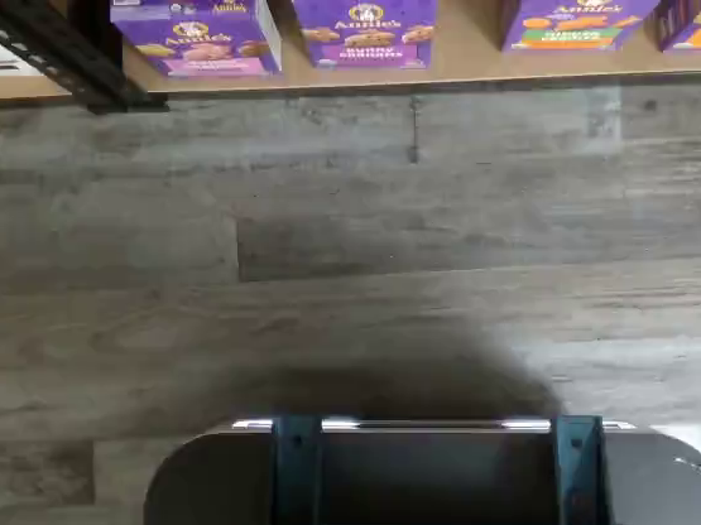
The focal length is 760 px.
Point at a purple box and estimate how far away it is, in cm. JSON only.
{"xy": [383, 32], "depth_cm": 80.0}
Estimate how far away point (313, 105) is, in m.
0.99
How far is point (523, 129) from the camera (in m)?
0.98
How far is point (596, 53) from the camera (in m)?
0.91
